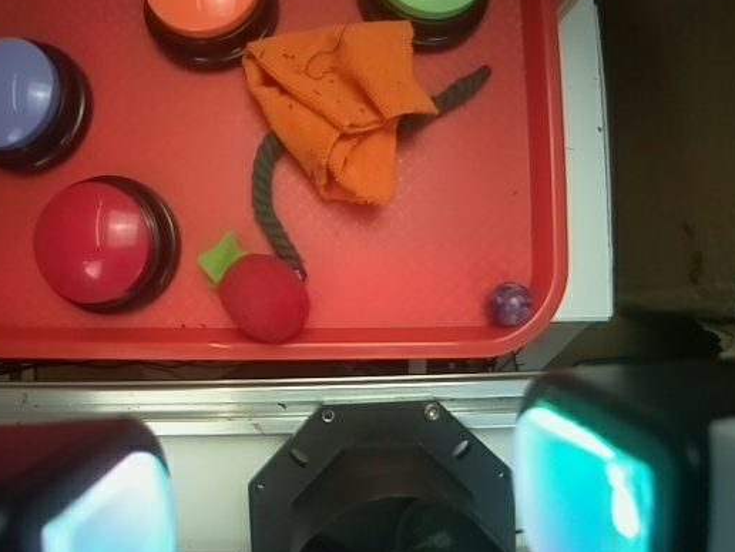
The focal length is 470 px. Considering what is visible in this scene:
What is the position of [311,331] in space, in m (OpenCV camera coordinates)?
(-0.035, 0.035, 0.295)

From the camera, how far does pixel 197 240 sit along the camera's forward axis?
29.7cm

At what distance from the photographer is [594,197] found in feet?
1.022

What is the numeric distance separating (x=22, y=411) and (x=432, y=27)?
0.358 meters

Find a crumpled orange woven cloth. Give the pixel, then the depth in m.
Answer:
[341,101], 0.267 m

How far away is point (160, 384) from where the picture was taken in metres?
0.282

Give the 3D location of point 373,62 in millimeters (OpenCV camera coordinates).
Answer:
(4, -123, 270)

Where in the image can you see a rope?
(264, 200)

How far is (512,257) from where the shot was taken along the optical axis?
30.7 centimetres

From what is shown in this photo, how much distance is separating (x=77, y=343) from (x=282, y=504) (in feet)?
0.528

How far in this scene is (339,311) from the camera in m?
0.298

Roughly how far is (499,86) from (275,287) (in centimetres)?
19.5

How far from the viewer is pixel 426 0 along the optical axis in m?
0.274

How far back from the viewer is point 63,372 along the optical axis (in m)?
0.293

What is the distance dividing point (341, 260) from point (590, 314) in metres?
0.167

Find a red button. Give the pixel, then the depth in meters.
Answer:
(101,240), 0.263 meters

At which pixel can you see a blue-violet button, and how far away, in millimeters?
[12,94], 267 millimeters

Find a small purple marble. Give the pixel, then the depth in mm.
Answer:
[510, 303], 291 mm

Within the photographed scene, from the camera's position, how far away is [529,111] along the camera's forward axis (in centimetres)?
30.8
